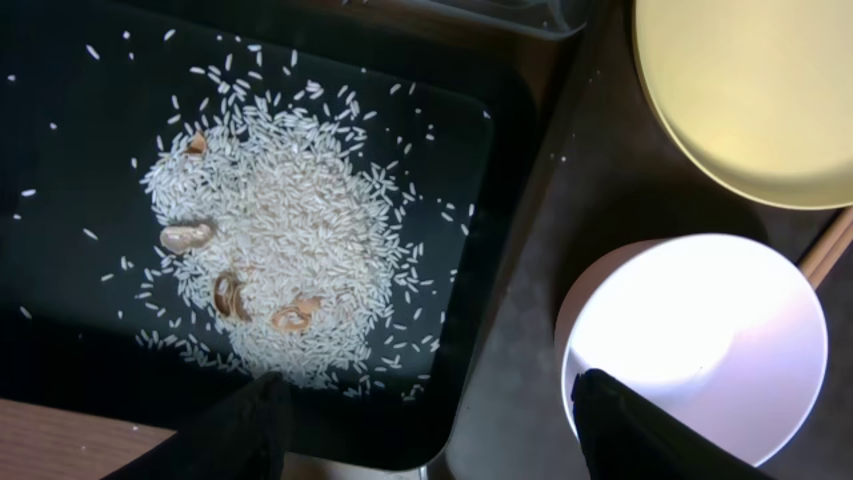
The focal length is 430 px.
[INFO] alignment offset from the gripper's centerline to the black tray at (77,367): 0.17 m left / 0.08 m down
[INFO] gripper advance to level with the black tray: 0.09 m
